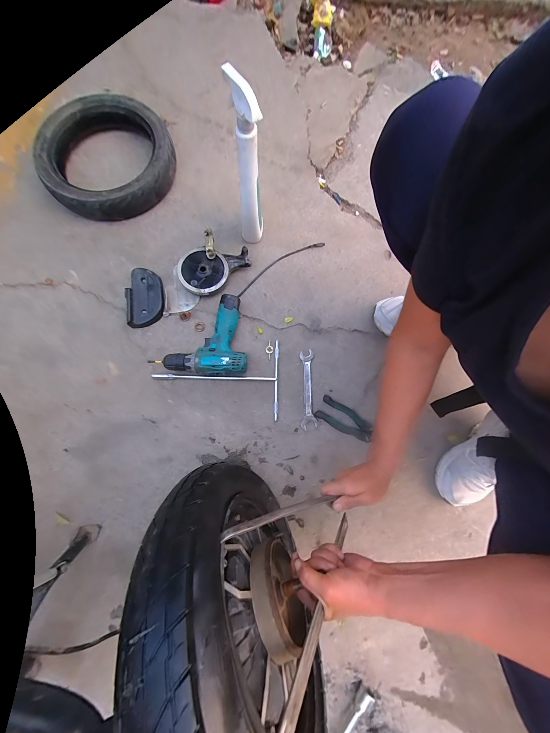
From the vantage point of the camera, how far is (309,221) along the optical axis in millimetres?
676

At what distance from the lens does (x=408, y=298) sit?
334 mm

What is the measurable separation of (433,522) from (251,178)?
0.845 meters

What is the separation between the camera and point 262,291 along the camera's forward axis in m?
0.628

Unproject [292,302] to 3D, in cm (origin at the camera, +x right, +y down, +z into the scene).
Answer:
(4.5, -16.6, 62.8)

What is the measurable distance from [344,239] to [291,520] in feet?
2.374

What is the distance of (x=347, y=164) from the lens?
74.8 centimetres

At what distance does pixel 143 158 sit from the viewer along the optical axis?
0.643 meters

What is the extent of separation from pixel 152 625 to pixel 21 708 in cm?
21.1

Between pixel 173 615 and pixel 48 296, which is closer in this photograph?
pixel 173 615

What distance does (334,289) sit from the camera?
64.1cm

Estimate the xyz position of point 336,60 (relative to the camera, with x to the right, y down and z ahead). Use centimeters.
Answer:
(24.1, -121.0, 95.7)

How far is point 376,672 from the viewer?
0.480 m

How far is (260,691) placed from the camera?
249 mm

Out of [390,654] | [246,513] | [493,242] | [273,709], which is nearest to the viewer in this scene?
[493,242]

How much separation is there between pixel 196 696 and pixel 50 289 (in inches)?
30.30

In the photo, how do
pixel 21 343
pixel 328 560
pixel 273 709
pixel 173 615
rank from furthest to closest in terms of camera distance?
pixel 21 343, pixel 328 560, pixel 273 709, pixel 173 615

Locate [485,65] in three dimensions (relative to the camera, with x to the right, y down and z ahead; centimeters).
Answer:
(80.9, -115.8, 93.0)

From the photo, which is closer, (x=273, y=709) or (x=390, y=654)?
(x=273, y=709)

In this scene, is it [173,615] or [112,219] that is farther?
[112,219]

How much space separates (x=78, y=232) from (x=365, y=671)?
3.835 ft

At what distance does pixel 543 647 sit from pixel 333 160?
3.381 feet

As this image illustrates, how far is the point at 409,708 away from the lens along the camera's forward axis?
0.475 m
